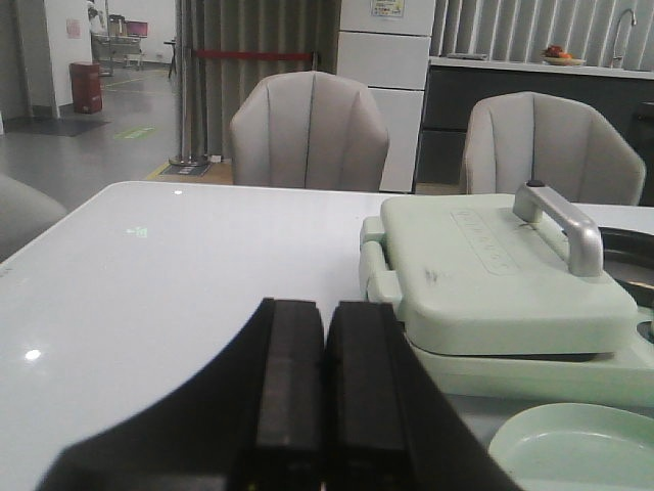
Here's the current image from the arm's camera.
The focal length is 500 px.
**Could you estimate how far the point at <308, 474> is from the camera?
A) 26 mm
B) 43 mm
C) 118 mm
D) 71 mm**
D)

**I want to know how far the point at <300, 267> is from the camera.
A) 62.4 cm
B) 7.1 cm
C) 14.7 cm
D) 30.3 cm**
A)

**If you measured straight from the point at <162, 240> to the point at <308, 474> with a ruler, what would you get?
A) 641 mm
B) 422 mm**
A)

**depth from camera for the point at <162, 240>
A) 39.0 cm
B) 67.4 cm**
B)

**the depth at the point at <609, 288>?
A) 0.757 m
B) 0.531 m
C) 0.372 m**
C)

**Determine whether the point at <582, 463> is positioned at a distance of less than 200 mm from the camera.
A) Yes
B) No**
B)

